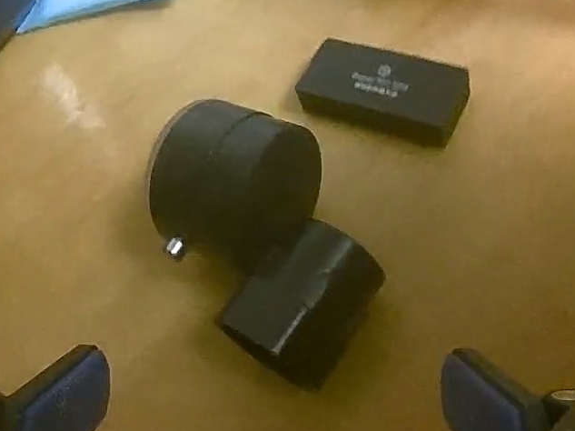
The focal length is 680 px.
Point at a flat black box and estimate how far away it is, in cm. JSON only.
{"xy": [381, 94], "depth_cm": 26.5}
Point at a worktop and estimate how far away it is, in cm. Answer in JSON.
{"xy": [510, 235], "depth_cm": 23.4}
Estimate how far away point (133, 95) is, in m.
0.339
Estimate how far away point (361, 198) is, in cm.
26.3
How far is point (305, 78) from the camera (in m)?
0.281
